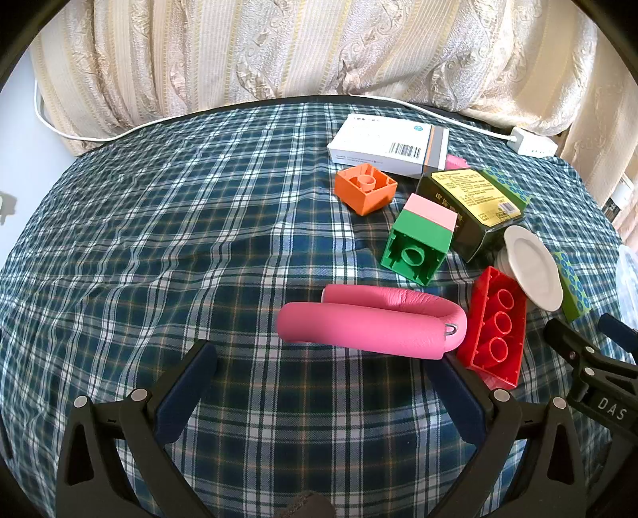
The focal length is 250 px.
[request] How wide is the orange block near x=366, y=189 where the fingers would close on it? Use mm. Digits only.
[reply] 41
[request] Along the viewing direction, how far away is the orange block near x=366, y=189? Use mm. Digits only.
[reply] 160
